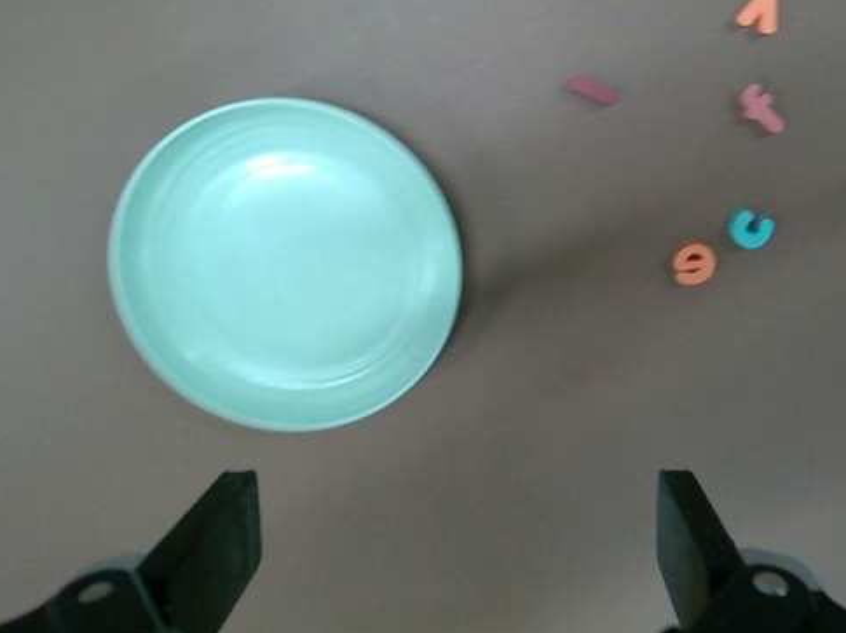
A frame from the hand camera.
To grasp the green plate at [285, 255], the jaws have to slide left.
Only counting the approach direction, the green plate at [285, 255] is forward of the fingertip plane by 24.1 centimetres.
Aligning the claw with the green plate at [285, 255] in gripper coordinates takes 12.0 centimetres left and 2.6 centimetres up.
